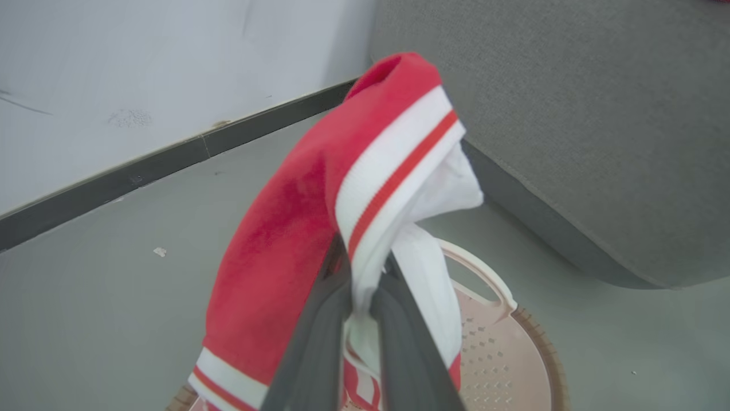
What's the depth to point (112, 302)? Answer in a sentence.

The distance between the lens and point (112, 302) is 0.29 meters.

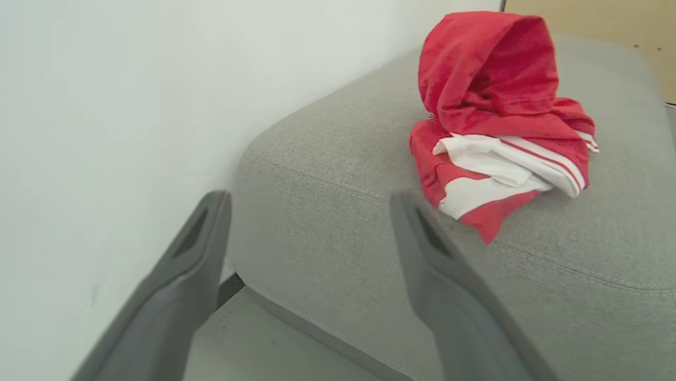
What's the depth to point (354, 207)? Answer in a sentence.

The distance between the lens and point (354, 207) is 0.46 meters.

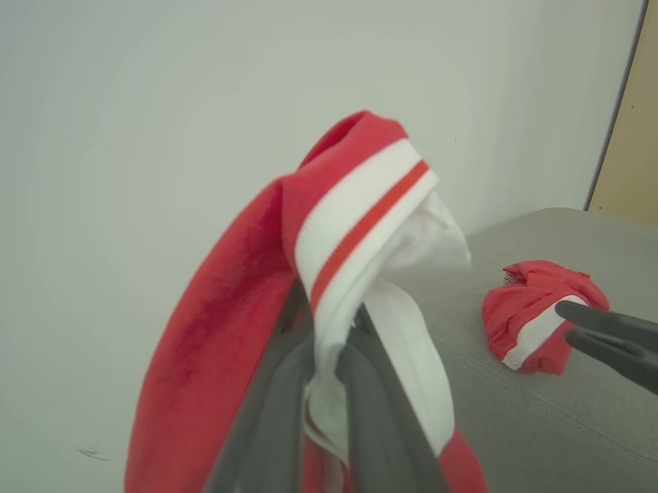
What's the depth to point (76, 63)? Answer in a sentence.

The distance between the lens and point (76, 63) is 0.31 meters.

